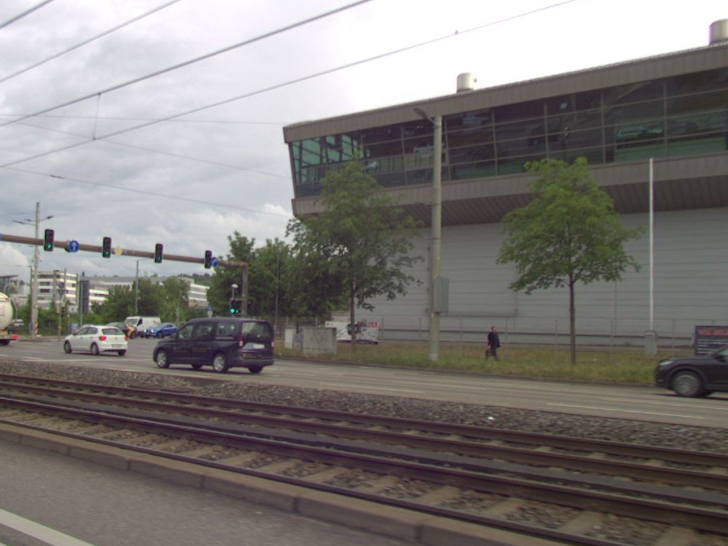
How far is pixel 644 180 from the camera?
4104 centimetres

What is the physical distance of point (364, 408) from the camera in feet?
40.8

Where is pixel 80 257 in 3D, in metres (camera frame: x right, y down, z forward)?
(-13.93, -0.77, 32.06)

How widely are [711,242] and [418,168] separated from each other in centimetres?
1733

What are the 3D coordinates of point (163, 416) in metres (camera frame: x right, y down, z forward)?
(-3.32, 2.31, 10.96)

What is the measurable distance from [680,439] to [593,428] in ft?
3.59

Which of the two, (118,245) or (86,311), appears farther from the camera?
(86,311)

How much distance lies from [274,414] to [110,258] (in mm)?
23958

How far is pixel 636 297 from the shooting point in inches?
1750

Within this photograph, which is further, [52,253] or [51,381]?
[52,253]

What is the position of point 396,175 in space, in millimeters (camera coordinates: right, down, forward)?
(2032, -6393, 47857)

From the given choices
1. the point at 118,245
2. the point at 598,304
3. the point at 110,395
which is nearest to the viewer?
the point at 110,395

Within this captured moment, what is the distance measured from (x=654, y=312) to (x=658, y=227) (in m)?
4.90

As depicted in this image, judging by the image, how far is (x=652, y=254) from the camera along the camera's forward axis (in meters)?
44.3

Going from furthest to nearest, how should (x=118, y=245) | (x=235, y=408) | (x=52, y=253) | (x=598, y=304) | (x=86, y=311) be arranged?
(x=86, y=311)
(x=598, y=304)
(x=118, y=245)
(x=52, y=253)
(x=235, y=408)

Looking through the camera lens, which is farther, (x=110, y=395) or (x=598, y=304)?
(x=598, y=304)

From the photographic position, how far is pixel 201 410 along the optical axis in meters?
11.4

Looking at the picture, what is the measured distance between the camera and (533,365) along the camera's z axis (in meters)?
31.5

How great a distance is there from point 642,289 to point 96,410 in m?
38.9

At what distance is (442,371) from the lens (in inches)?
1220

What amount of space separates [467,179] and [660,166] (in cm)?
1057

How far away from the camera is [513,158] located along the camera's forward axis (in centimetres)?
4405

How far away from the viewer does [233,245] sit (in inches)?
2195
